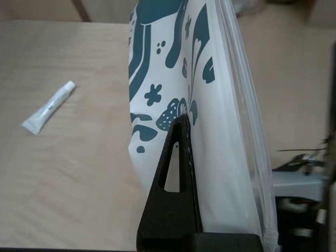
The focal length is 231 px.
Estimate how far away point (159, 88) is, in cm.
16.6
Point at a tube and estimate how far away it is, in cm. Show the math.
Position in the image: (48, 108)
Endpoints: (28, 130), (75, 83)
Apparent size = sqrt((75 - 28)^2 + (130 - 83)^2) = 66 px
Real size ≈ 7.5 cm
Depth = focal length * real size / apparent size = 231 * 7.5 / 66 = 26.2 cm
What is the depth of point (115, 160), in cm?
22.9
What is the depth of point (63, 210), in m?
0.213
